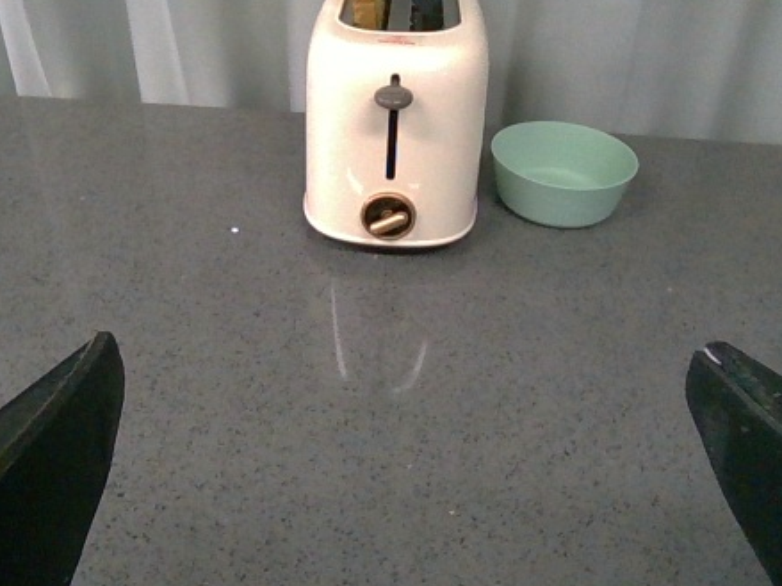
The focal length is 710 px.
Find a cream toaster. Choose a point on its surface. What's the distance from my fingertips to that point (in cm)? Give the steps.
Where the fingertips would meet: pixel (398, 363), depth ≈ 10.2 cm
Cream toaster: pixel (398, 91), depth ≈ 45.0 cm
Ahead = object depth - fingertip depth = 45.0 - 10.2 = 34.8 cm
Right of the fingertips ≈ 3.0 cm
Down from the fingertips ≈ -9.8 cm
Total distance = √(ahead² + right² + down²) = √(34.8² + 3.0² + (-9.8)²) = 36.3 cm
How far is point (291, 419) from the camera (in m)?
0.406
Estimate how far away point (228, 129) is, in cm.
75.0
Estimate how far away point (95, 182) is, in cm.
64.9
